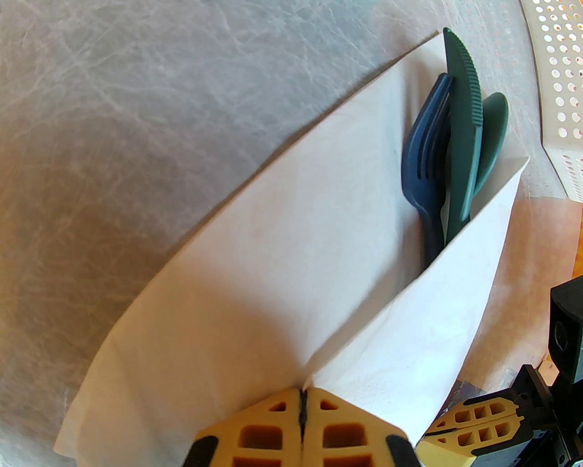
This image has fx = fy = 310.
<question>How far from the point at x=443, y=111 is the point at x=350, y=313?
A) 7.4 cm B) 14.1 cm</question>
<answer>A)</answer>
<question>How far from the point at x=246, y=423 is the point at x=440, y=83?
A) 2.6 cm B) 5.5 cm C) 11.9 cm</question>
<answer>C)</answer>
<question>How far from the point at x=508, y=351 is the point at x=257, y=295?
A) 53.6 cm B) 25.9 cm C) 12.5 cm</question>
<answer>B)</answer>
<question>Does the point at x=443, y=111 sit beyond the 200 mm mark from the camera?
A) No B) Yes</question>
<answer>A)</answer>
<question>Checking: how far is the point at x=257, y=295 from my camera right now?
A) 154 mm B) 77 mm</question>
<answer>B)</answer>
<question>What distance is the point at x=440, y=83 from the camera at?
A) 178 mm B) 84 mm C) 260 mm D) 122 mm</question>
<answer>B)</answer>
